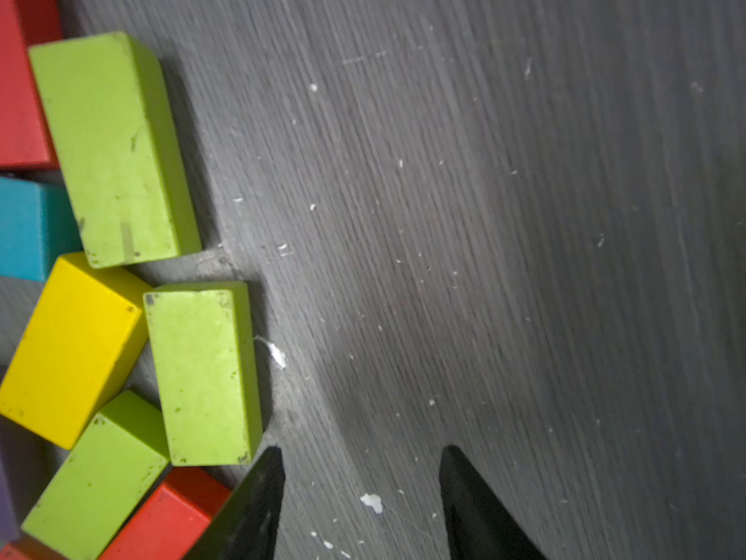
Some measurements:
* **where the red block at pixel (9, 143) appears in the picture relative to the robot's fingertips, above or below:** Above
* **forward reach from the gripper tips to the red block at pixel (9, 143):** 0.04 metres
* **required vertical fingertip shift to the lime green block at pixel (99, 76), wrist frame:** 0.10 metres up
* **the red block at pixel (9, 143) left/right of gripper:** Left
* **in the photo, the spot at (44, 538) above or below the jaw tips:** Below
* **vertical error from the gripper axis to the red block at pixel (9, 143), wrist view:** 0.08 metres up
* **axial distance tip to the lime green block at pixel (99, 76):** 0.04 metres
